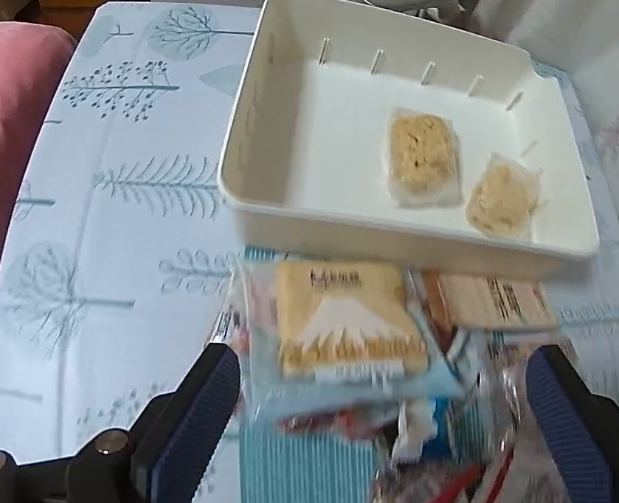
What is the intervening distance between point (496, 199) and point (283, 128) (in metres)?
0.216

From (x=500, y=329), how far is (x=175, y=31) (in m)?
0.462

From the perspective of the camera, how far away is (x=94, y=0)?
1163mm

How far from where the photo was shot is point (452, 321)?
35.1cm

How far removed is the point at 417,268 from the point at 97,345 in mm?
273

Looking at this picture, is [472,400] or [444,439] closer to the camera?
[444,439]

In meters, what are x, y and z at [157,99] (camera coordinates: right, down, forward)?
(-0.157, -0.150, 0.423)

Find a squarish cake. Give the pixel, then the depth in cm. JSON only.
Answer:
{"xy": [426, 159], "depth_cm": 40.4}

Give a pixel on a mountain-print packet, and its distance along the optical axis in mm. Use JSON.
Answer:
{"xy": [344, 323], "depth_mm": 316}

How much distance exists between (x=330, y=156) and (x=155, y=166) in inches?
6.50

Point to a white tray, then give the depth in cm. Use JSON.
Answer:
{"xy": [263, 145], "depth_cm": 41.2}

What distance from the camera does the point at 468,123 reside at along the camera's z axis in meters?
0.473

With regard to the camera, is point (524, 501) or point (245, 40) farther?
point (245, 40)

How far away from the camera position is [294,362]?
289 millimetres

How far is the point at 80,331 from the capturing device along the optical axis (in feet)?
1.073

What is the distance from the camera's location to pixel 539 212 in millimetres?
421

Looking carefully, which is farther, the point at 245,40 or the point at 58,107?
the point at 245,40

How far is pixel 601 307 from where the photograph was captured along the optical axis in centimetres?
41.0

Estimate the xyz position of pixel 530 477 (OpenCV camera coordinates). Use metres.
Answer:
(0.162, 0.176, 0.286)

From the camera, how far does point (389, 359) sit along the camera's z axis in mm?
302

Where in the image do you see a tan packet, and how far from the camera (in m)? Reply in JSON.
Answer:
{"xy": [494, 303], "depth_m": 0.368}
